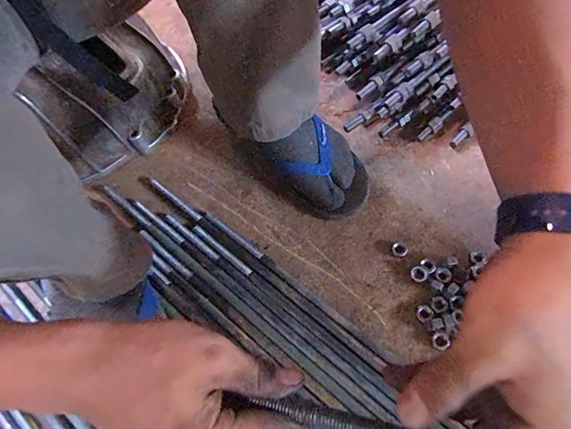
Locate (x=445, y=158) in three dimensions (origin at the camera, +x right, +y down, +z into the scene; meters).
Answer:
(0.228, -0.080, 0.528)

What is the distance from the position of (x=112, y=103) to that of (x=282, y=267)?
309 millimetres

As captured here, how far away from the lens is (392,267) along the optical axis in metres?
0.461

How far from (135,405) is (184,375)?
2.5 centimetres

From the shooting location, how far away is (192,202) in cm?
53.4

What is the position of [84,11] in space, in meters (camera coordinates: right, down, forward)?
(-0.176, -0.179, 0.357)

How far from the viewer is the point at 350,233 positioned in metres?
0.490

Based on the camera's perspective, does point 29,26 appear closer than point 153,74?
Yes

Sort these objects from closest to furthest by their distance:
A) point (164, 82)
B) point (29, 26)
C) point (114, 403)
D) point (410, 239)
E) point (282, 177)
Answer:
1. point (114, 403)
2. point (29, 26)
3. point (410, 239)
4. point (282, 177)
5. point (164, 82)

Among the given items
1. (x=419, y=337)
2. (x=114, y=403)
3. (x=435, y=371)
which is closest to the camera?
(x=435, y=371)

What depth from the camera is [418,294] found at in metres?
0.438

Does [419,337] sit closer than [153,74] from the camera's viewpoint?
Yes

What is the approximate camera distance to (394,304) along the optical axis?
44.1 centimetres

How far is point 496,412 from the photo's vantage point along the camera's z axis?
0.560 feet

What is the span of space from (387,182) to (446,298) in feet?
0.573

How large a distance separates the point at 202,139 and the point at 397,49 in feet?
1.019

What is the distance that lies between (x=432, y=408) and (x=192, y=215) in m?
0.406

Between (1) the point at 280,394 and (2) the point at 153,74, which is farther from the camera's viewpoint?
(2) the point at 153,74

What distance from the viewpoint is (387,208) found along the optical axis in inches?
19.74

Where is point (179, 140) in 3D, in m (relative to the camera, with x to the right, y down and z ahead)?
(-0.158, -0.112, 0.600)

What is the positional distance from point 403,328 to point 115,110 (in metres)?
0.459

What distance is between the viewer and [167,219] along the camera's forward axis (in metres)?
0.524

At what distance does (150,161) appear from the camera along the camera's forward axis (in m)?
0.570
